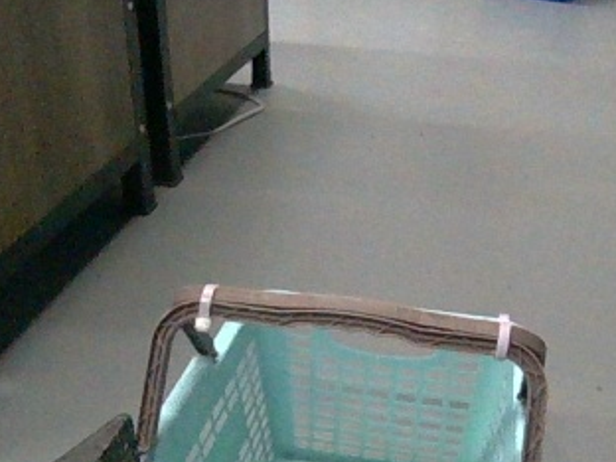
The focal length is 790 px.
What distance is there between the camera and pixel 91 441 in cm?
9.3

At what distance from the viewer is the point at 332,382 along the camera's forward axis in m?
0.772

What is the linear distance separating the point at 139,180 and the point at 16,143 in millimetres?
350

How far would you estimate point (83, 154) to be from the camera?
1.181m

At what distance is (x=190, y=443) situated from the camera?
24.64 inches

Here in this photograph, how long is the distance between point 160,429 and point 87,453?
50.8 centimetres

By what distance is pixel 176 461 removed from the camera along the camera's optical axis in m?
0.602

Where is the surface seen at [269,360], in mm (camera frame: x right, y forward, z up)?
(-37, 772, -127)

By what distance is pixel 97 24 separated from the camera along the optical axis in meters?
1.191

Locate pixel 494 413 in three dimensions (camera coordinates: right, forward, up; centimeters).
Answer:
(17.7, 72.6, -17.3)

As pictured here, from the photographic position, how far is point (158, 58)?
137.0 cm

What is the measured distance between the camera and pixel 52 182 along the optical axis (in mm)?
1100

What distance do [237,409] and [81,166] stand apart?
580mm

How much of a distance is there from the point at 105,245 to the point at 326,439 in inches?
23.13

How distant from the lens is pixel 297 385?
2.568 feet

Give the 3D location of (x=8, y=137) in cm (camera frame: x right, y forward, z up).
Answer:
(-35.4, 98.9, 11.0)
